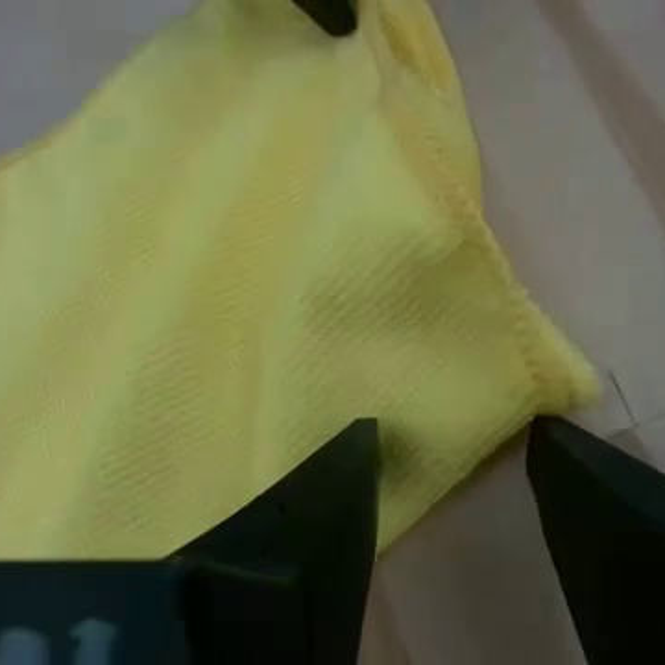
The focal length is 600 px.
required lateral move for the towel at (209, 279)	left
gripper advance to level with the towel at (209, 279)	30 mm
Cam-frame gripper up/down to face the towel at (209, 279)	up
